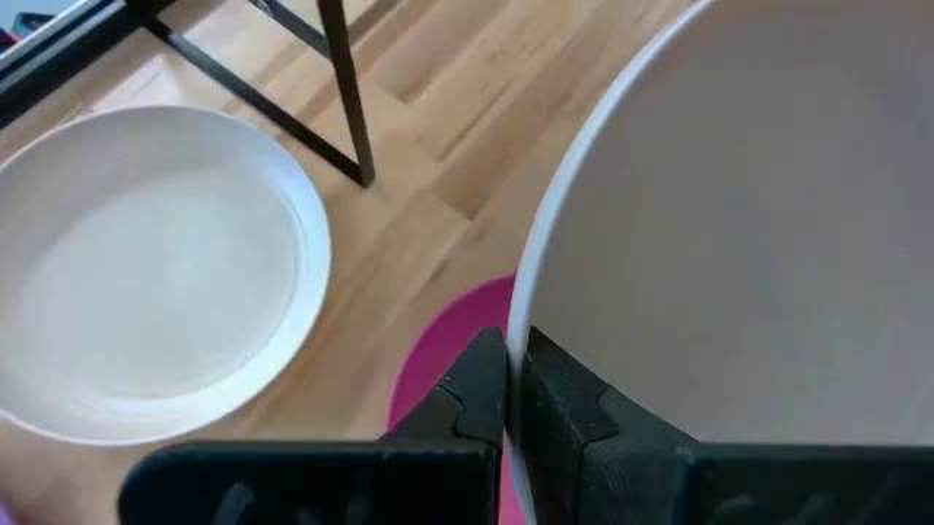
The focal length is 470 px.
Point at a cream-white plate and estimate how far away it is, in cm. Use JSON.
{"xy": [167, 239], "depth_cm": 29.5}
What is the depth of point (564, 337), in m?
0.112
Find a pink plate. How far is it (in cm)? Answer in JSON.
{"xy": [477, 311], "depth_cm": 29.8}
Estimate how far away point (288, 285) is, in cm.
29.3
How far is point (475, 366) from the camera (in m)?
0.082
